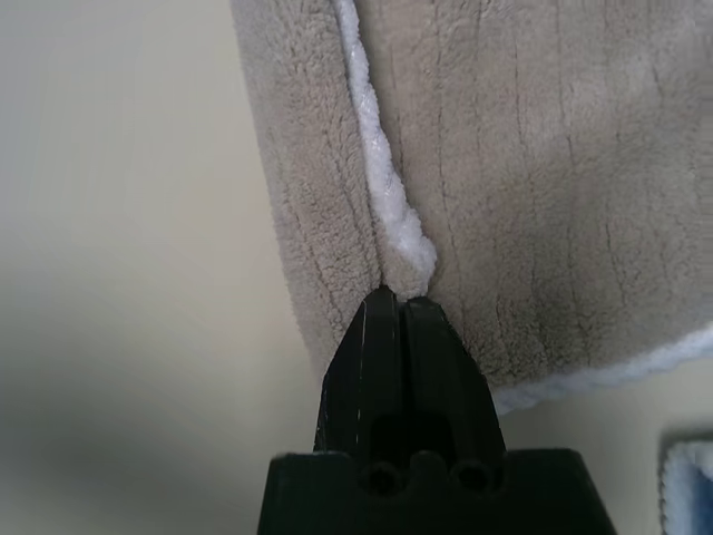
Estimate how far from the lens the spot at pixel 397,253 is.
(1) 5 inches
(2) 8 inches
(3) 2 inches
(4) 3 inches
1
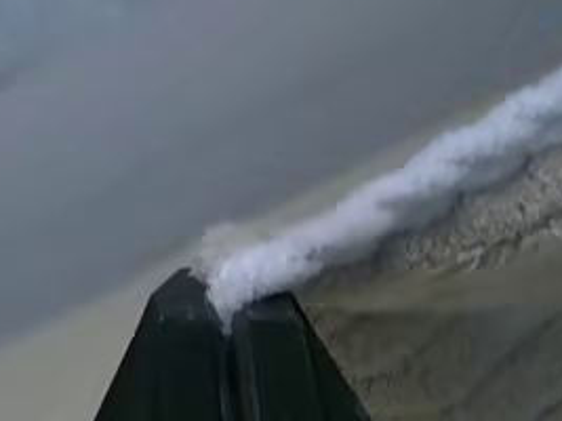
Estimate how far from the lens the spot at pixel 102,161 is.
(1) 43 inches
(2) 74 inches
1
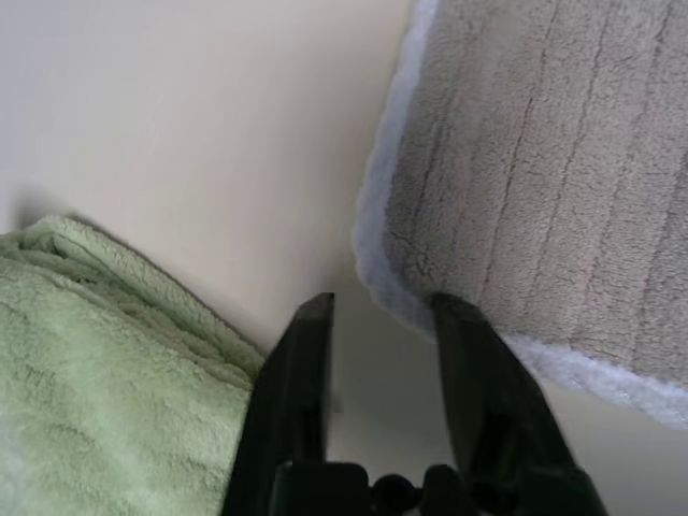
Estimate how far from the lens the spot at pixel 375,168 is.
(1) 5 inches
(2) 11 inches
1
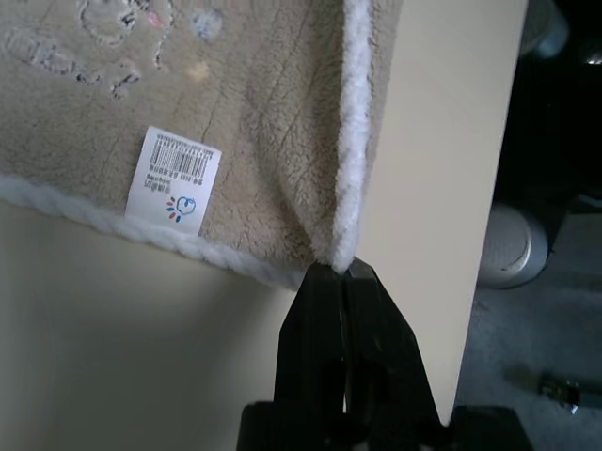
Estimate how far from the lens the spot at pixel 202,422 is.
(1) 6 inches
(2) 12 inches
1
